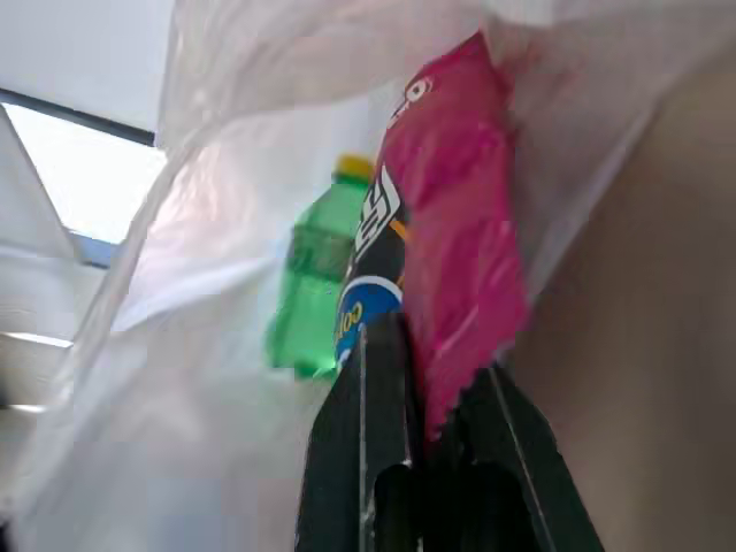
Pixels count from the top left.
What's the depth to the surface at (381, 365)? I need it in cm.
Roughly 7.0 cm.

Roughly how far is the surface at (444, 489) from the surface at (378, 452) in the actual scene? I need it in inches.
Roughly 0.5 in.

